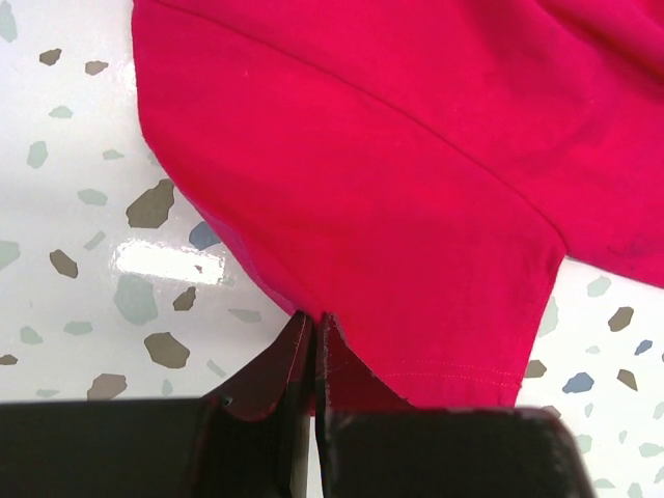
Input: How far back from the lens is the surface at (312, 183)? (Unit: inches)
Output: 6.9 in.
Input: Is the surface at (555, 393) nearer to the point the photo was taken from than the surface at (417, 48)? True or false?
Output: False.
Input: How far is the surface at (491, 276) from me, looking through this camera? (Unit: inches)
Output: 7.8 in.
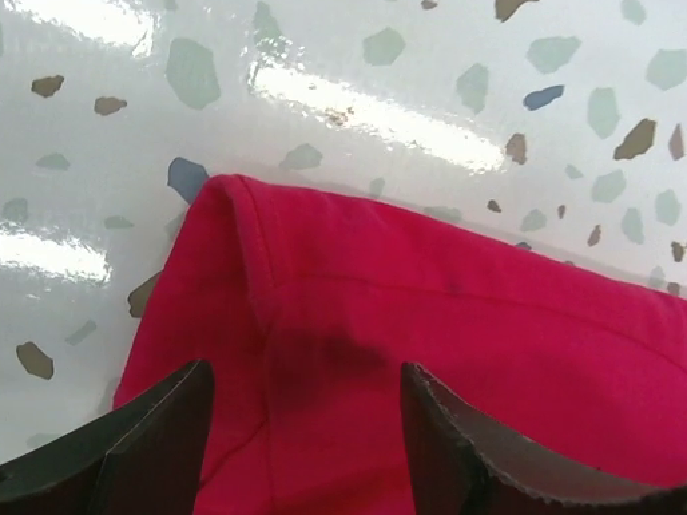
Input: How far back from the lens is the surface at (451, 466)? (Unit: inches)
Output: 3.5 in.
Input: Is the surface at (656, 125) nearer to the point the photo was taken from than the surface at (68, 32)? True or false?
Output: False.
Input: How far is the surface at (672, 349) from me, looking through this camera? (Unit: inches)
Output: 7.7 in.
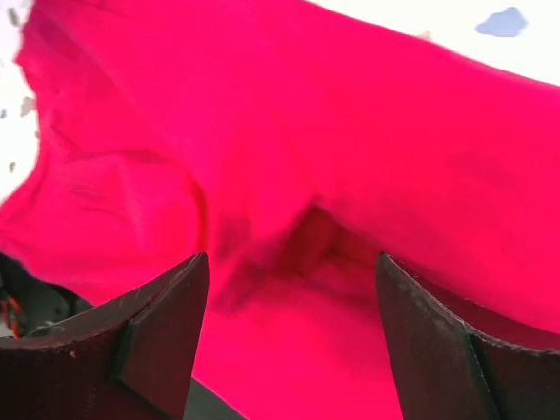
Input: How far back from the lens is the surface at (468, 389)? (Unit: inches)
Output: 2.7 in.
Input: Is the surface at (363, 352) nearer to the point the photo was taken from than the surface at (503, 7)? True or false?
Output: False.
Input: How far is the surface at (410, 221) from me, looking through this camera? (Unit: inches)
Output: 6.4 in.
